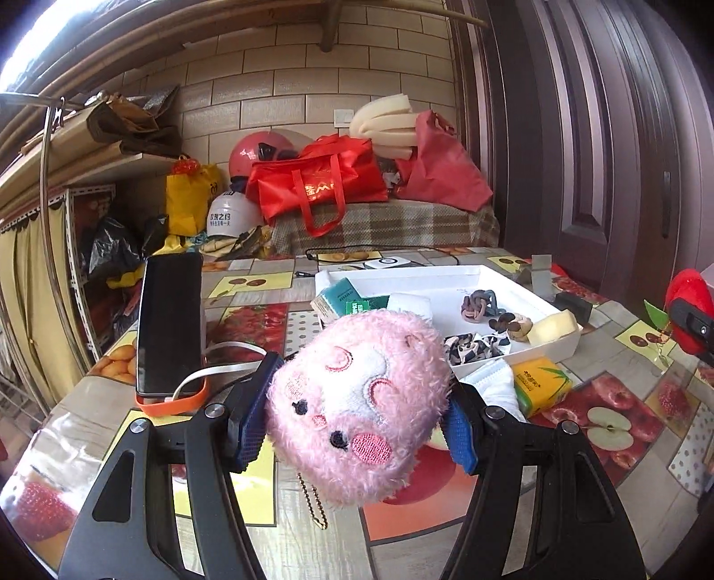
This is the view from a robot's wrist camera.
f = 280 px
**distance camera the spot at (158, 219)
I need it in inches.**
29.8 in

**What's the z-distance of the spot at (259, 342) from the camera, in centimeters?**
32.3 cm

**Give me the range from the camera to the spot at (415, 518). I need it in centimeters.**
12.6 cm

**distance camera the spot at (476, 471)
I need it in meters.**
0.061 m

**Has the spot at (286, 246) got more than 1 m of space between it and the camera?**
no

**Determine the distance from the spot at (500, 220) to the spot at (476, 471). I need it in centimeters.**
98.6 cm

